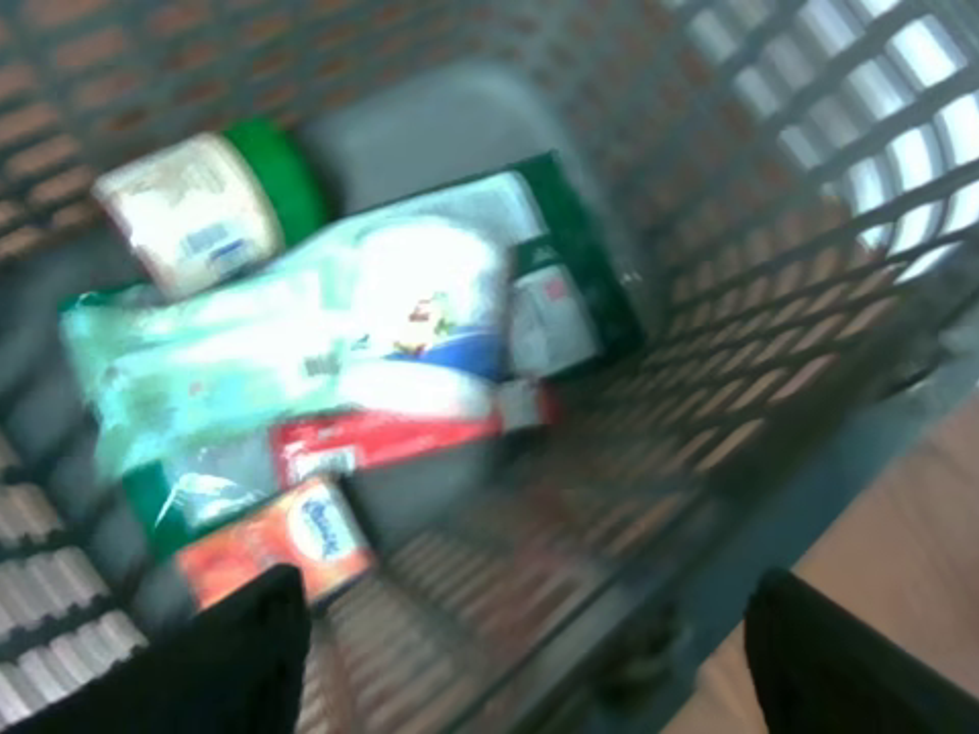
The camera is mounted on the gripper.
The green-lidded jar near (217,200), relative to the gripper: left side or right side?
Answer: Left
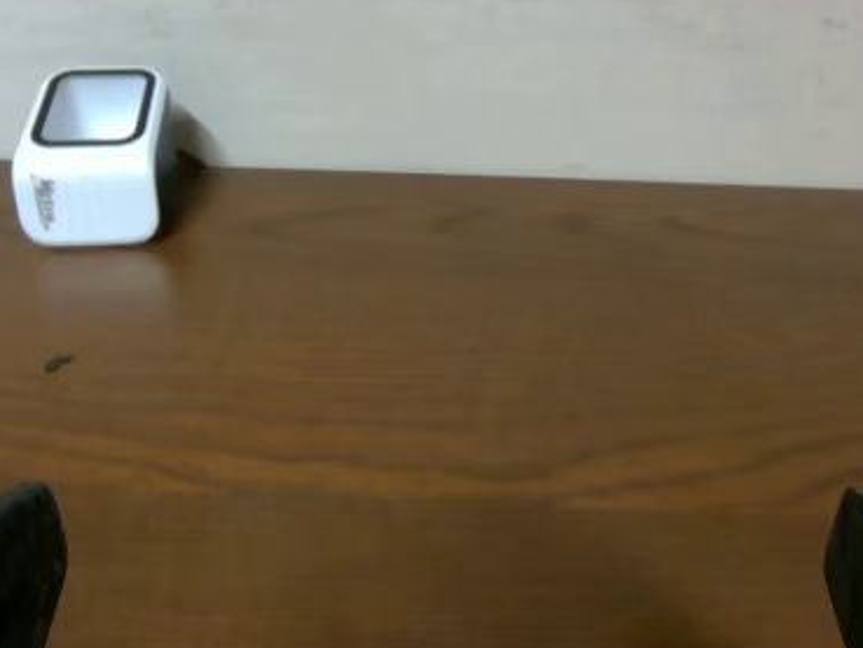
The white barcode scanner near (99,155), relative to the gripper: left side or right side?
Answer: Left
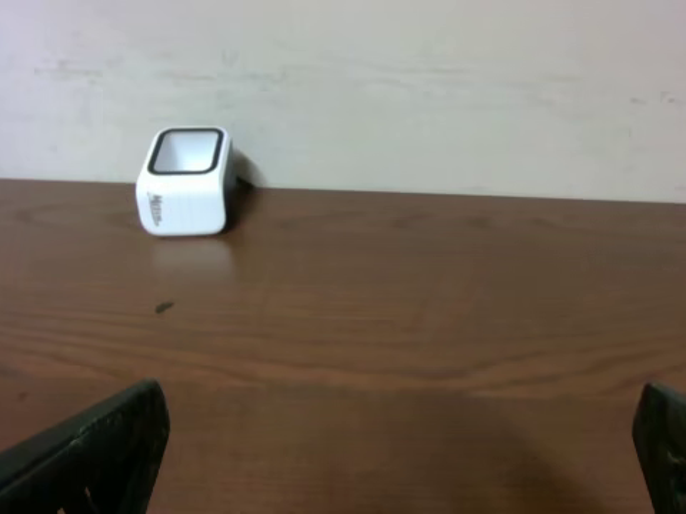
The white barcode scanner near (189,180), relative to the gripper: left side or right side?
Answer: Left
